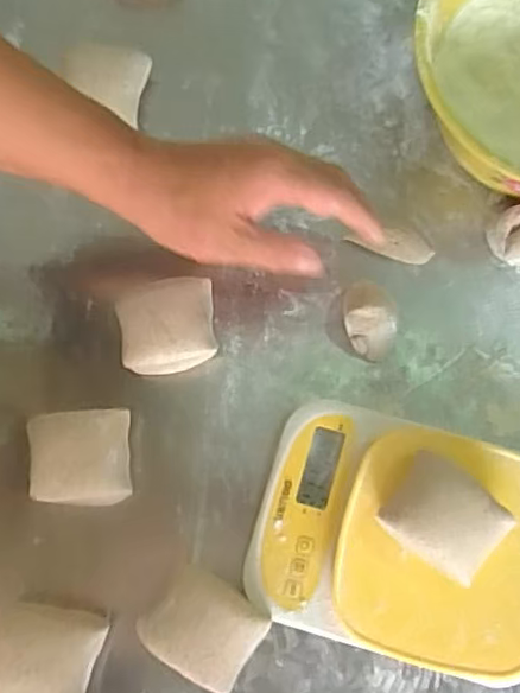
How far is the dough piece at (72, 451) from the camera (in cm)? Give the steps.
Edges: (29, 457), (130, 457)
Physical size ≈ 6.7 cm
Apparent size = 130 − 29 = 101 px
Focal length ≈ 720 px
Distance = focal length × physical size ÷ apparent size = 720 × 6.7 ÷ 101 = 47.8 cm
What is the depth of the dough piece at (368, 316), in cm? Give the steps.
Edges: (369, 282), (370, 361)
Physical size ≈ 5.5 cm
Apparent size = √((370 − 369)² + (361 − 282)²) = 79 px
Distance = focal length × physical size ÷ apparent size = 720 × 5.5 ÷ 79 = 50.1 cm
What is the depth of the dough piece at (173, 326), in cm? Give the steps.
Edges: (116, 315), (213, 315)
Physical size ≈ 6.7 cm
Apparent size = 213 − 116 = 97 px
Distance = focal length × physical size ÷ apparent size = 720 × 6.7 ÷ 97 = 49.7 cm
